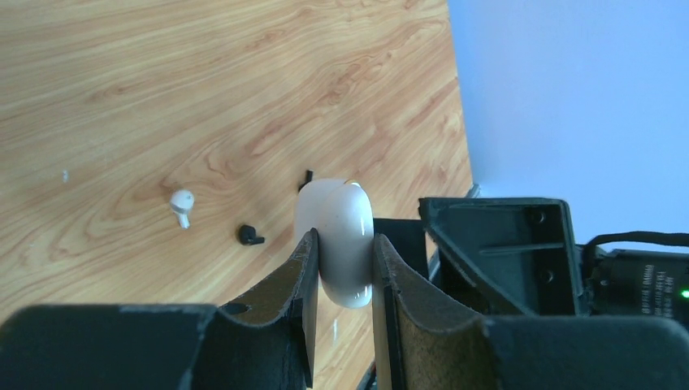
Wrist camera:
**Question:** How far from the camera would you say the surface at [54, 131] is?
[A] 37.0 cm
[B] 20.2 cm
**Answer:** [B] 20.2 cm

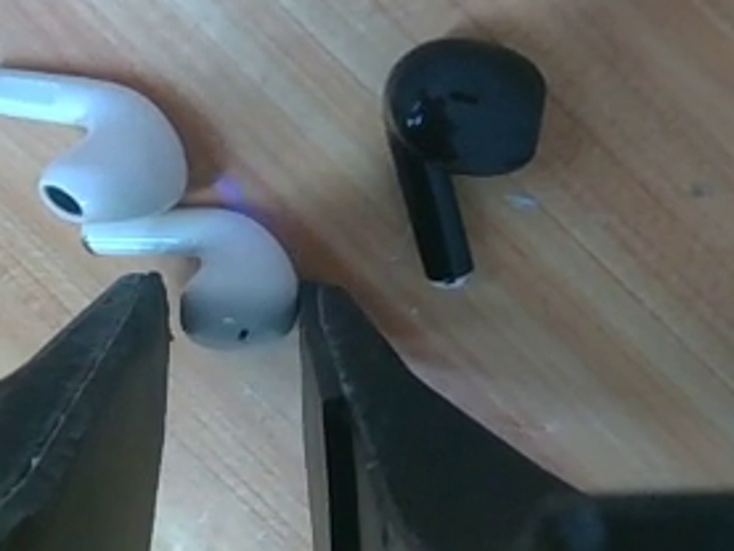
**Question:** How far from the camera would you say the surface at [1, 252] is?
[A] 16.3 cm
[B] 70.9 cm
[C] 34.0 cm
[D] 147.9 cm
**Answer:** [A] 16.3 cm

